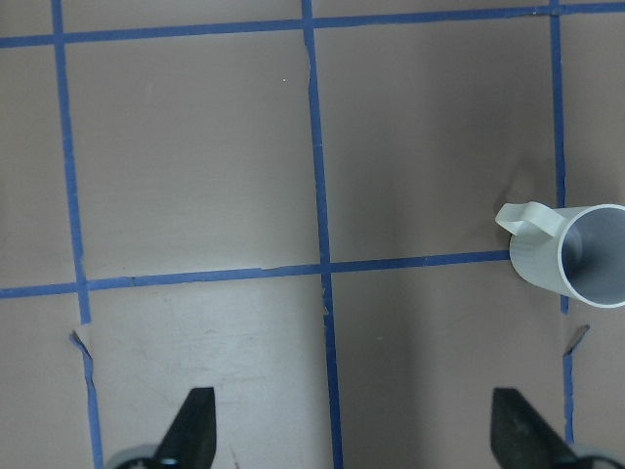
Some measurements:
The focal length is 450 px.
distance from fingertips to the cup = 38.4 centimetres.
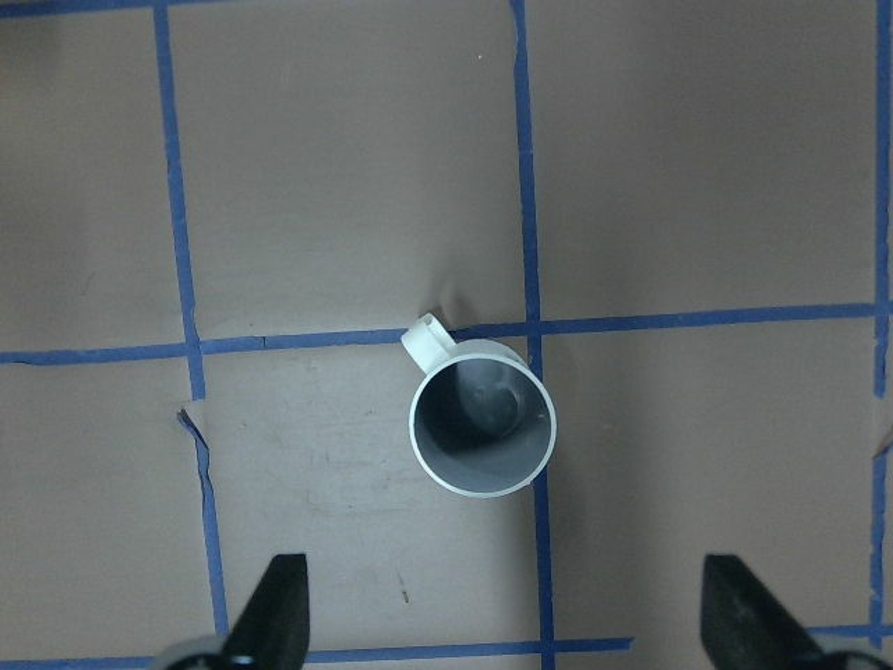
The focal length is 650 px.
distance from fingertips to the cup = 29.8 centimetres.
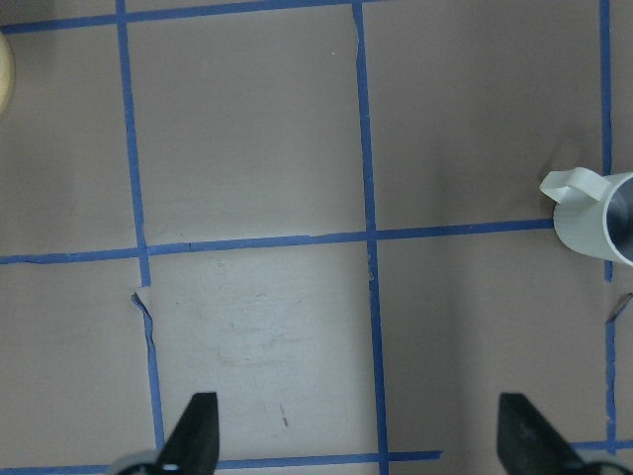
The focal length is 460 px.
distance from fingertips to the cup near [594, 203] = 32.7 centimetres.
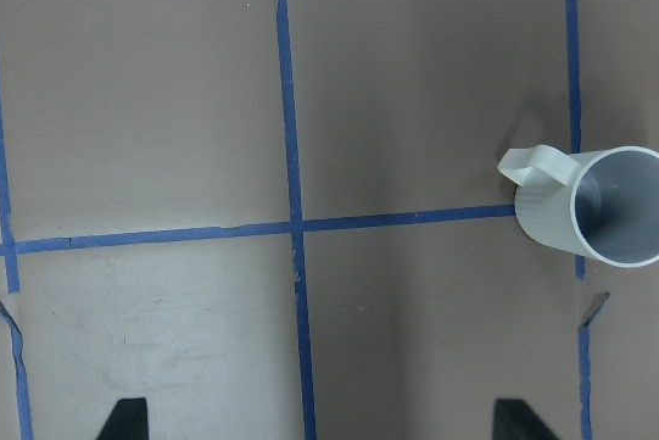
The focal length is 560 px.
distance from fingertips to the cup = 41.3 centimetres.
